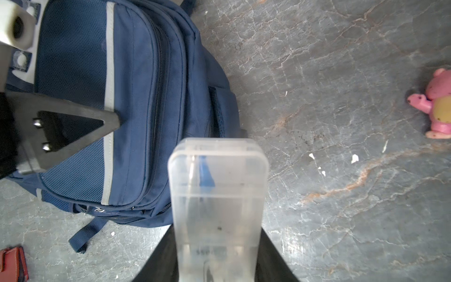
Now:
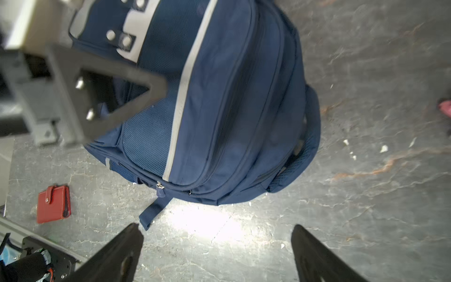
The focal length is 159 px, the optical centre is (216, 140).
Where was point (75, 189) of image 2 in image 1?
[30, 249]
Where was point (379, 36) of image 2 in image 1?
[329, 28]
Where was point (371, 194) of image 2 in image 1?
[348, 214]
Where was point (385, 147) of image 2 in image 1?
[355, 156]
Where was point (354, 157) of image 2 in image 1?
[324, 173]
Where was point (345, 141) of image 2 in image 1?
[311, 155]
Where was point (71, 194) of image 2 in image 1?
[26, 255]
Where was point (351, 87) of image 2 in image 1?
[307, 91]
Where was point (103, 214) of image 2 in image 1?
[63, 274]
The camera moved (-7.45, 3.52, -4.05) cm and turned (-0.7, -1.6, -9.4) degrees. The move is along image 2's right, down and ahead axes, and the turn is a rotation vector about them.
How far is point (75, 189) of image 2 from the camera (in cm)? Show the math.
Match in image 1: (30, 249)
Lens distortion: small, but non-square pixels can throw off triangulation
Depth ≈ 40.4 cm
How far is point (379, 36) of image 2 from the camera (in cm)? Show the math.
Match in image 1: (329, 28)
Lens distortion: small, but non-square pixels can throw off triangulation
Depth ≈ 23.9 cm
